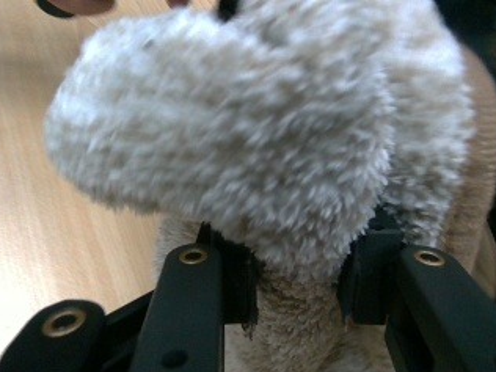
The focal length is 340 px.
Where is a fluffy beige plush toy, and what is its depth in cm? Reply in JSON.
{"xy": [267, 121], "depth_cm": 6.8}
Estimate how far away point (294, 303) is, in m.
0.09
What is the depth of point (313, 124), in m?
0.07
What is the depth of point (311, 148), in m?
0.07
